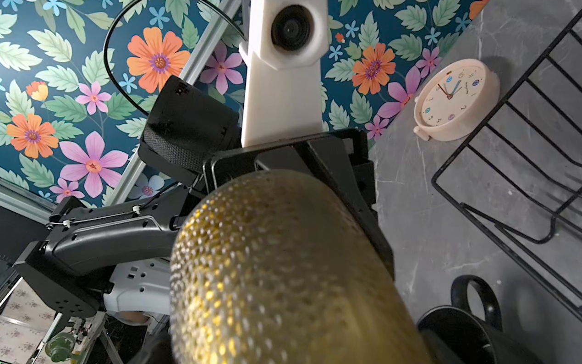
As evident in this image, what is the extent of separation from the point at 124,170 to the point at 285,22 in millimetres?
649

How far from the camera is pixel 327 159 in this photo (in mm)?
152

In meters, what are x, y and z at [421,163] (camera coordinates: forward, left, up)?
(0.524, -0.223, 0.030)

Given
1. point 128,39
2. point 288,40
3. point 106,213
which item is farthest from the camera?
point 128,39

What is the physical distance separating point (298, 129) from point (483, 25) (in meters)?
0.566

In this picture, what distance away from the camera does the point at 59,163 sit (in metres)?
0.652

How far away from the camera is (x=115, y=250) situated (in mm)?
332

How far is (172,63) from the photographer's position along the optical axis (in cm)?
60.2

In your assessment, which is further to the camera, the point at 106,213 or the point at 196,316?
the point at 106,213

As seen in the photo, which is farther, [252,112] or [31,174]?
[31,174]

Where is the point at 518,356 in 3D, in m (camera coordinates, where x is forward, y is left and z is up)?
(0.255, -0.185, -0.133)

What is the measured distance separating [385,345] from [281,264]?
0.026 metres

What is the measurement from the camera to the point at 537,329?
301 mm

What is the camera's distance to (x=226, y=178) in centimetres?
16.3

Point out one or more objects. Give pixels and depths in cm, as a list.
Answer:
- pink clock (453, 98): 48.9 cm

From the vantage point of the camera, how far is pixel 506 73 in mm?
462

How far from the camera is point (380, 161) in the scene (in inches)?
24.26
